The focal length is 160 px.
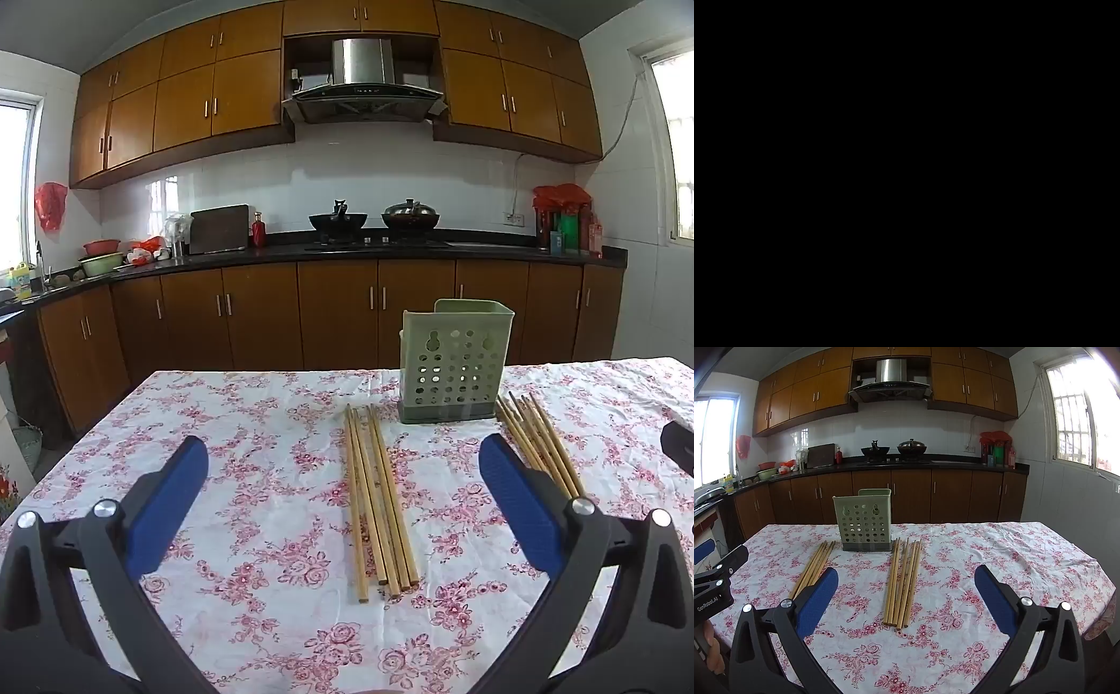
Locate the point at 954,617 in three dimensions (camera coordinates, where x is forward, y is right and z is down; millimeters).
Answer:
(217, 74, 151)

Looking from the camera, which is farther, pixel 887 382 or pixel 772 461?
pixel 772 461

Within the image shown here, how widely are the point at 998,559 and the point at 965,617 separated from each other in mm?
195

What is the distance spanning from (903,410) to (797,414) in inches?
52.37

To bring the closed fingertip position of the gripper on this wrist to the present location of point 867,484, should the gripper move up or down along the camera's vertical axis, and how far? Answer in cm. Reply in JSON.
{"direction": "up", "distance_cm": 37.8}

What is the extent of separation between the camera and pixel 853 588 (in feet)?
0.905

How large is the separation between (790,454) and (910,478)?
6.147 feet

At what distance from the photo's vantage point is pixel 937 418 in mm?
1760

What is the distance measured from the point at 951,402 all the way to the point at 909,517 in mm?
1357

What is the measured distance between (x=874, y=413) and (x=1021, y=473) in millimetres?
1905

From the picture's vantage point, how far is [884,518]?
14.50 inches

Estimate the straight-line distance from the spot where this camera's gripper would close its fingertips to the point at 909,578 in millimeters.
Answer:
189

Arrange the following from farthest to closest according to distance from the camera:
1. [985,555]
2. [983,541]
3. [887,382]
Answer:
1. [887,382]
2. [983,541]
3. [985,555]

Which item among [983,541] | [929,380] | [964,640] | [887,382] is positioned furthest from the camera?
[929,380]

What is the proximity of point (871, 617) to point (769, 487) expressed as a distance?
2.082 m

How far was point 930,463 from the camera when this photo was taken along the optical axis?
1.562 m

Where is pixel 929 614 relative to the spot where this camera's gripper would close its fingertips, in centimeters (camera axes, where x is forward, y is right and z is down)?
(9.8, 3.5, 11.1)

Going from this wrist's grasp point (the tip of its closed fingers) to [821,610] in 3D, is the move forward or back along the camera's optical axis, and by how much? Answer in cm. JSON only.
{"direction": "back", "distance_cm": 5.2}

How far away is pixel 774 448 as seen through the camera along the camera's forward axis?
1758 mm

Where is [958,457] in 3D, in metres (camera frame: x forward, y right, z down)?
(1.939, 0.666, -0.809)

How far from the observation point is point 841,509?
1.157 feet

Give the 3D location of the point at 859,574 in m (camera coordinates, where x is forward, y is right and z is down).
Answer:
(0.316, -0.098, 0.112)

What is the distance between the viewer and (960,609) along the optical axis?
23.1 cm

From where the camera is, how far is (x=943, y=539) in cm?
45.8

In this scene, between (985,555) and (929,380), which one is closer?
(985,555)

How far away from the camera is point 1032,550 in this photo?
1.219 ft

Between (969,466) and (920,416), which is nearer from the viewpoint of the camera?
(969,466)
